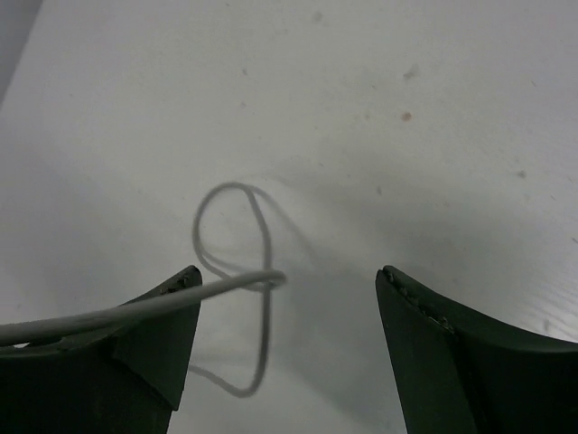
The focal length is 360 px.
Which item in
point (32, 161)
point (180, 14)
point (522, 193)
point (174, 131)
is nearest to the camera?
point (522, 193)

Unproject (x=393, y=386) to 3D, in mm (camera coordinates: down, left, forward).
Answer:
(90, -54, 190)

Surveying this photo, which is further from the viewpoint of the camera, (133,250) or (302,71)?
(133,250)

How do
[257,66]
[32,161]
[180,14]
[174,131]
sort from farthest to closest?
[32,161] → [180,14] → [174,131] → [257,66]

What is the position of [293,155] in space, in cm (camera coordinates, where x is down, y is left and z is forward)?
(-4.4, 0.0, 24.5)

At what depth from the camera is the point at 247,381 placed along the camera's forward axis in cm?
23.5

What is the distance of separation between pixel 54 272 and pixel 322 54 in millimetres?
344

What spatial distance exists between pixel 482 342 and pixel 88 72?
46.7 centimetres

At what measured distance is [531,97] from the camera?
0.180 m

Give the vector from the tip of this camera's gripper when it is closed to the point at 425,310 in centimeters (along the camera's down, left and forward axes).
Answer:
(0.1, -3.8, -5.3)

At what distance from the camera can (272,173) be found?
0.825 feet

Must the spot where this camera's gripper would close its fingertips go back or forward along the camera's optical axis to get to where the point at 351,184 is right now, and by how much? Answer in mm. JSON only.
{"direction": "forward", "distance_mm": 72}

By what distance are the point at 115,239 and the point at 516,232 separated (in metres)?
0.316

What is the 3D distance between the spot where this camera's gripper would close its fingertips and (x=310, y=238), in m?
0.082

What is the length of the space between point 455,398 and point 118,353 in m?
0.075

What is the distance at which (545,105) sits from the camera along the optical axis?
17.6 centimetres

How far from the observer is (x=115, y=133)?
355 millimetres

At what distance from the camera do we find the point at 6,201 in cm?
45.2

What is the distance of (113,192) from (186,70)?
0.134 m

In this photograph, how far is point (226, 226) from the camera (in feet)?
0.868

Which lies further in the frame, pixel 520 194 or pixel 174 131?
pixel 174 131

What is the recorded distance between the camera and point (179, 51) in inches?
12.80

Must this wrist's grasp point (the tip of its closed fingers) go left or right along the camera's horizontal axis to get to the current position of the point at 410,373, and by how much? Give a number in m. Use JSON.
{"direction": "right", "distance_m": 0.038}

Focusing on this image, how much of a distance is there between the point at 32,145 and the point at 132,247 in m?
0.253

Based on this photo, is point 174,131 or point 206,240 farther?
point 174,131

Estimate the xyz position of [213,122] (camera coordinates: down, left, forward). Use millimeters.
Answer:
(-79, 65, 288)

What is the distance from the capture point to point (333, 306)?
0.701 feet
